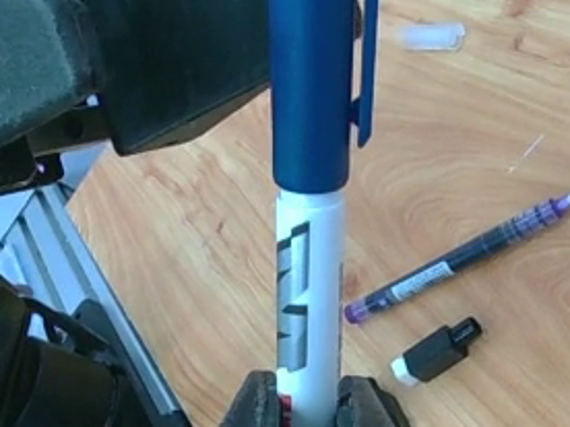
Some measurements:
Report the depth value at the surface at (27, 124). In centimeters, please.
I'd estimate 10.8 cm.
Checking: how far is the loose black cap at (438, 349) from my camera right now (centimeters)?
I'd say 32.1 cm.
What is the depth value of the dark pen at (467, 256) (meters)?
The dark pen at (467, 256) sits about 0.340 m away.
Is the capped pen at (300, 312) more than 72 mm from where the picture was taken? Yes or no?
Yes
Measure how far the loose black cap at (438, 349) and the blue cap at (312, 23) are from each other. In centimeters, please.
23.8 cm or so.
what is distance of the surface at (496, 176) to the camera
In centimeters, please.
The depth is 35.8 cm.
